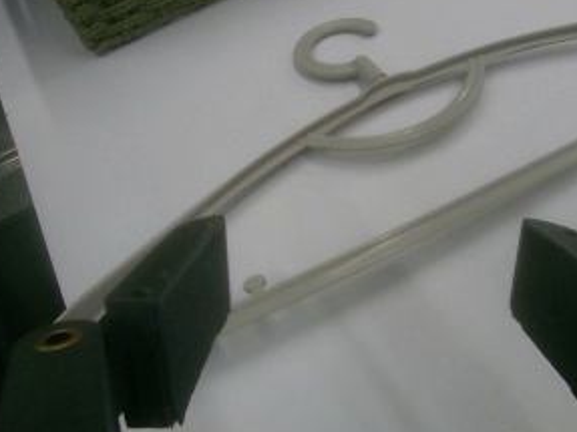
1. what is distance of pixel (559, 330) to the camera
Report lengths in metres. No need to be exact. Number only.
0.08
2. what is distance of pixel (173, 55) to the camera
Report lengths in metres. No need to be exact. Number only.
0.33
3. what is distance of pixel (352, 207) to the camera
Report lengths in metres. No need to be exact. Number only.
0.22
4. what is distance of pixel (151, 45) to the camera
Report lengths in metres. No need to be exact. Number only.
0.34
5. what is distance of pixel (495, 354) to the camera
Report lengths in metres. No need to be exact. Number only.
0.17
